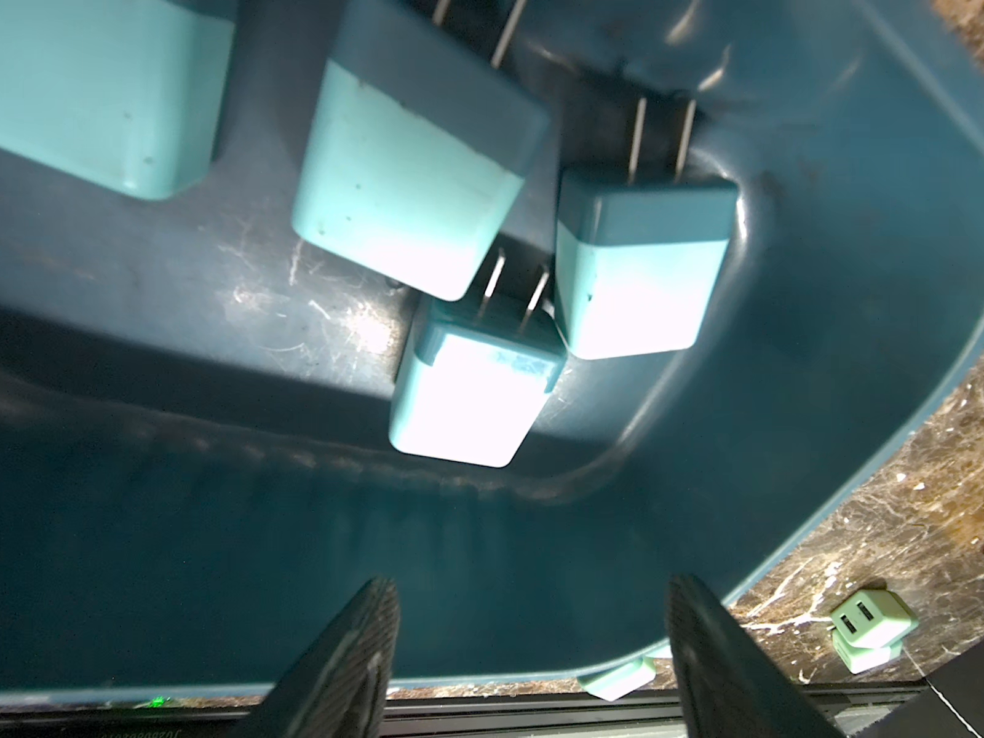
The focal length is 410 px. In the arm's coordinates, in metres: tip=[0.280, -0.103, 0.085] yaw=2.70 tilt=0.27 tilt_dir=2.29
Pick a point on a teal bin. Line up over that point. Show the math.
Teal bin: at (185, 493)
Going straight down, the gripper lands at: (495, 459)
Offset right in the image ≈ -0.089 m
Offset up in the image ≈ 0.000 m
Image right, in the arm's axes = (cos(yaw), sin(yaw)) = (cos(2.70), sin(2.70)) = (-0.904, 0.427)
Image up, in the arm's axes = (-sin(yaw), cos(yaw)) = (-0.427, -0.904)
Move = offset right × image right + offset up × image up = -0.089 × (-0.904, 0.427) + 0.000 × (-0.427, -0.904) = (0.080, -0.038) m
Goal = tip + move = (0.280, -0.103) + (0.080, -0.038) = (0.360, -0.141) m
Distance to move = √(0.080² + (-0.038)²) = 0.089 m
Lined up before the move (within 0.02 m)? 0.089 ≥ 0.02, so no
